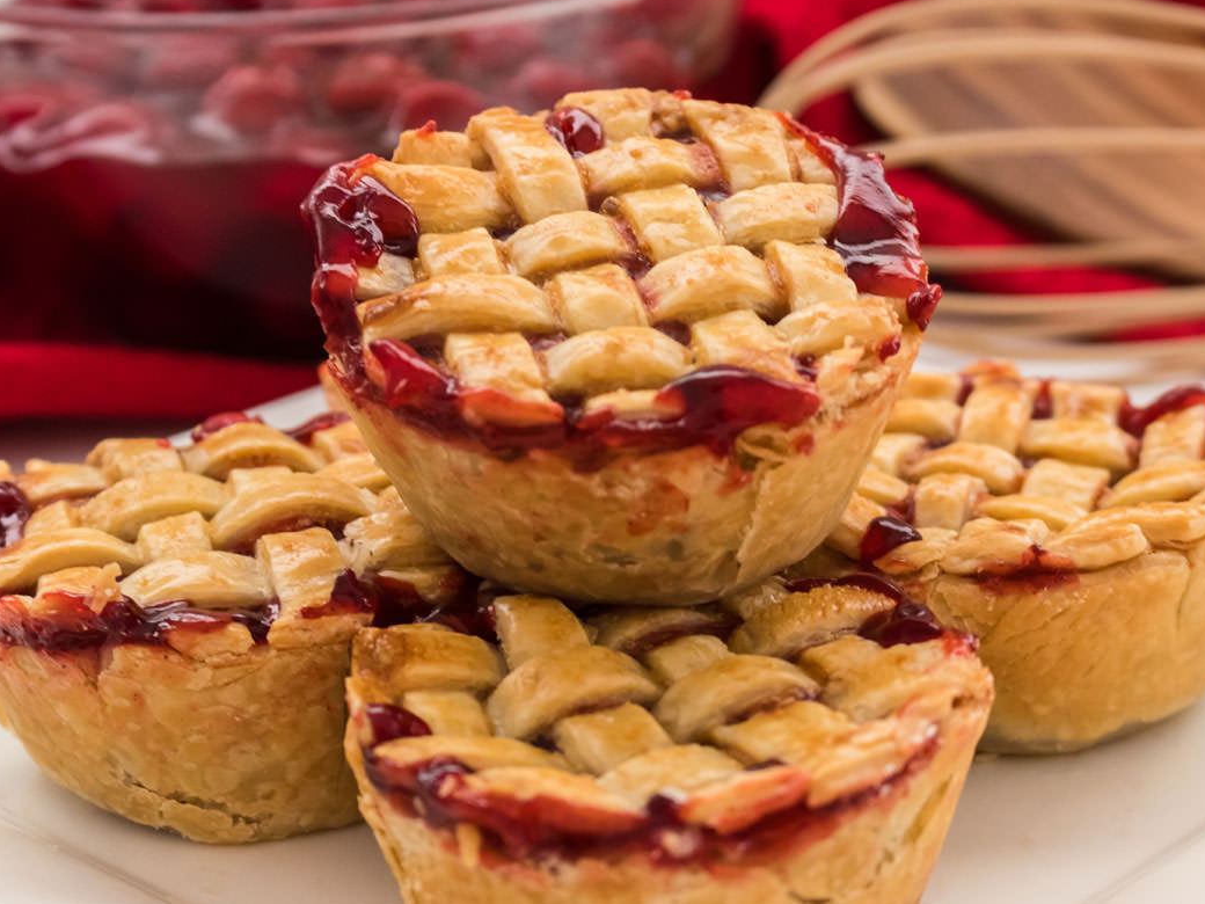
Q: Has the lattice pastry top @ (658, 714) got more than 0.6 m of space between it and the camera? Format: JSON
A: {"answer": false}
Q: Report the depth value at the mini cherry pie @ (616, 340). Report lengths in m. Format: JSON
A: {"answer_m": 0.286}
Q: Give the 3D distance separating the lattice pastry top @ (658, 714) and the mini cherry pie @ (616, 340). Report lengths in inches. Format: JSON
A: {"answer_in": 1.8}
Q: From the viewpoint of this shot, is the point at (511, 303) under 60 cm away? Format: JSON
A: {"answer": true}
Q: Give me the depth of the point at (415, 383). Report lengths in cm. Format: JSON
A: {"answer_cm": 28.3}
